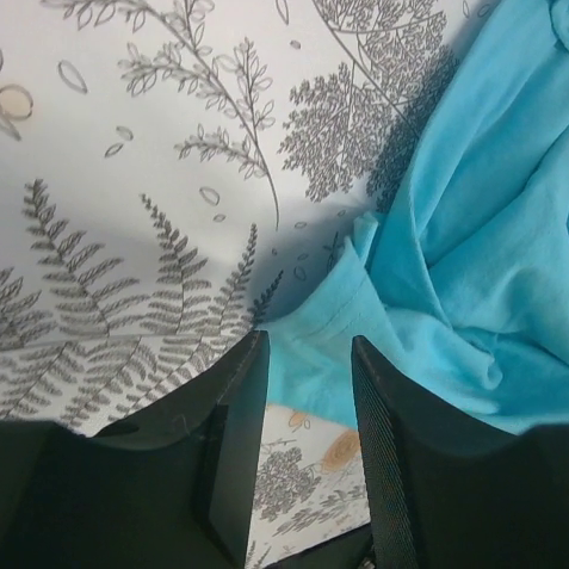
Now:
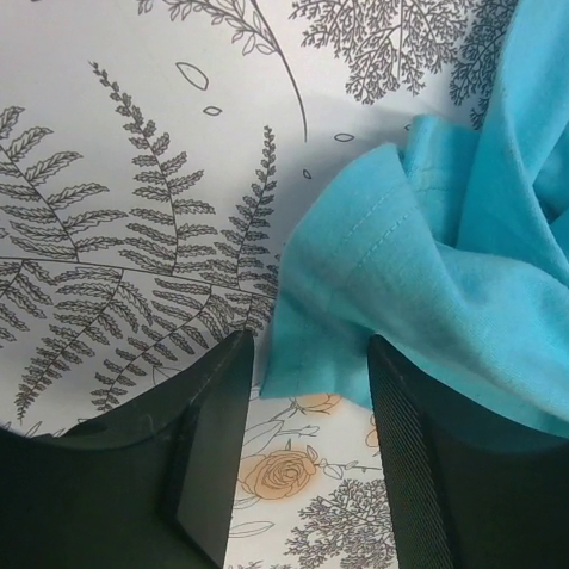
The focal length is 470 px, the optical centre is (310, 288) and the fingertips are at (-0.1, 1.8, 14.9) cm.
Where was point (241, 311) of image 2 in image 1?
[219, 351]
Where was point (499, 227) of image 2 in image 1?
[400, 283]
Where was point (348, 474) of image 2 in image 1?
[275, 448]
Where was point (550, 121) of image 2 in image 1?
[425, 208]
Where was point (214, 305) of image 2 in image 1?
[201, 350]
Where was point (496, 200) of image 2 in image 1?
[401, 268]
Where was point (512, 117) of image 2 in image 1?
[414, 219]
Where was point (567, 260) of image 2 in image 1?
[440, 304]
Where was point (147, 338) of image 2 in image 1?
[151, 382]
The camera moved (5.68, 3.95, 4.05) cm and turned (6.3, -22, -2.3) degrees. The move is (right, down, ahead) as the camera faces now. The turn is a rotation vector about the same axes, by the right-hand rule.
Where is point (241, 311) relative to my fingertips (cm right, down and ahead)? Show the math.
Same point in image 1: (219, 351)
Lens distortion: small
Without the rotation = (219, 351) rotated by (-6.3, 22, 2.3) degrees = (398, 405)
Disparity in x = 398 - 241 = 157 px
Pixels from centre = 398 - 310 = 88 px
Depth = (focal length * move right - pixels from centre * move ahead) / disparity = (470 * 5.68 - 88 * 4.05) / 157 = (2669.6 - 356.4) / 157 = 2313.2 / 157 = 14.7 cm
Right of the camera = (x - centre x) * depth / focal length = (241 - 310) * 14.7 / 470 = -2.2 cm
Down from the camera = (y - centre y) * depth / focal length = (311 - 288) * 14.7 / 470 = 0.7 cm
Offset = (right, down, depth) - fingertips = (-2.2, 0.7, 14.7) - (-0.1, 1.8, 14.9) = (-2.1, -1.1, -0.2) cm
Would closing now pinch that exact spot? maybe
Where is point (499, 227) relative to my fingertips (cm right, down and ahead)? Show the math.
Same point in image 1: (400, 283)
Lens distortion: small
Without the rotation = (400, 283) rotated by (-6.3, 22, 2.3) degrees = (614, 347)
Disparity in y = 347 - 227 = 120 px
Pixels from centre = 347 - 288 = 59 px
Depth = (focal length * move down - pixels from centre * move ahead) / disparity = (470 * 3.95 - 59 * 4.05) / 120 = (1856.5 - 238.95) / 120 = 1617.55 / 120 = 13.5 cm
Right of the camera = (x - centre x) * depth / focal length = (499 - 310) * 13.5 / 470 = 5.4 cm
Down from the camera = (y - centre y) * depth / focal length = (227 - 288) * 13.5 / 470 = -1.8 cm
Offset = (right, down, depth) - fingertips = (5.4, -1.8, 13.5) - (-0.1, 1.8, 14.9) = (5.5, -3.6, -1.4) cm
Would closing now pinch that exact spot? no
